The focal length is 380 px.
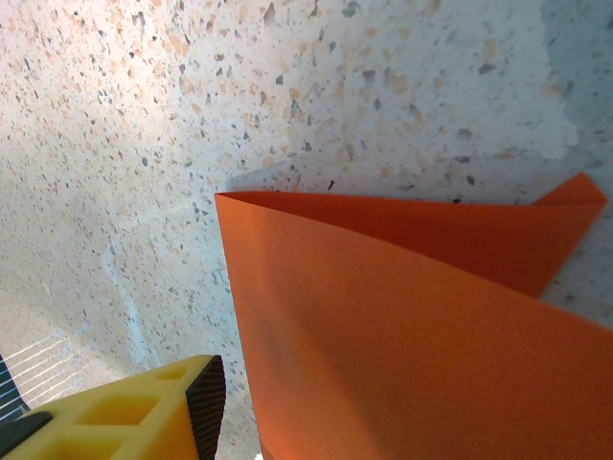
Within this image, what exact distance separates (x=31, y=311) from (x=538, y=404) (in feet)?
1.254

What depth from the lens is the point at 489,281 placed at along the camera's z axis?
67 mm

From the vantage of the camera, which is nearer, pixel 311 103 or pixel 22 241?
pixel 311 103

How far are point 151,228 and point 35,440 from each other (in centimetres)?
9.4

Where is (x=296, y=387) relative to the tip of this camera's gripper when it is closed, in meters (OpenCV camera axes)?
(-0.005, 0.012, 0.020)

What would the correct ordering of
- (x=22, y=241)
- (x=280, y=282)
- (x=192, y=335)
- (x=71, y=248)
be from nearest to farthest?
1. (x=280, y=282)
2. (x=192, y=335)
3. (x=71, y=248)
4. (x=22, y=241)

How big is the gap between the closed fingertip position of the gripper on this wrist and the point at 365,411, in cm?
1.7

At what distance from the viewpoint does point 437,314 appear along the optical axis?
0.074 m

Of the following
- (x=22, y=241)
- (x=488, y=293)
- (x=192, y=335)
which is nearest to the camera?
(x=488, y=293)

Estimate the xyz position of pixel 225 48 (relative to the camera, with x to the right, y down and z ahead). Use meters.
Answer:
(-0.020, -0.044, 0.089)

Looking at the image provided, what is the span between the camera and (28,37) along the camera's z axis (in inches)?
5.73

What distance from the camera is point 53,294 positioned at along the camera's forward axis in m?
0.257

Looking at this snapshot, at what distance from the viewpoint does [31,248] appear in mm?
251

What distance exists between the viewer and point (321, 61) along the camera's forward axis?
0.076 metres

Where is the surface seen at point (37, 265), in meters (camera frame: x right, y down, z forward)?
(-0.186, 0.022, 0.255)

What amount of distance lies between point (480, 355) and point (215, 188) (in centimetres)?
8.0

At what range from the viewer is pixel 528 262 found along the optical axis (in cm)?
6.4

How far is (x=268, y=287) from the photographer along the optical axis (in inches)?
4.17

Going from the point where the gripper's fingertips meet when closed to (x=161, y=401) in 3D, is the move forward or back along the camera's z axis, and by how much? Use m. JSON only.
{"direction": "back", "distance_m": 0.026}

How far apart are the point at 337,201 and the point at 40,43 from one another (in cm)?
13.9

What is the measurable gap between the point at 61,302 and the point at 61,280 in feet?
0.090

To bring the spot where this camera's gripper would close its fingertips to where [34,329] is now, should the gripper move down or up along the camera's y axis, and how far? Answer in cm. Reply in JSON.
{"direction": "down", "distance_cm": 5.1}

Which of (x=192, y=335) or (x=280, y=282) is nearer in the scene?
(x=280, y=282)

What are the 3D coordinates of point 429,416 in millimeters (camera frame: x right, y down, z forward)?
(25, 38, 77)

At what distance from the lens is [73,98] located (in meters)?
0.142

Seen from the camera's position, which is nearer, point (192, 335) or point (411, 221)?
point (411, 221)

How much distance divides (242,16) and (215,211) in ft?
0.176
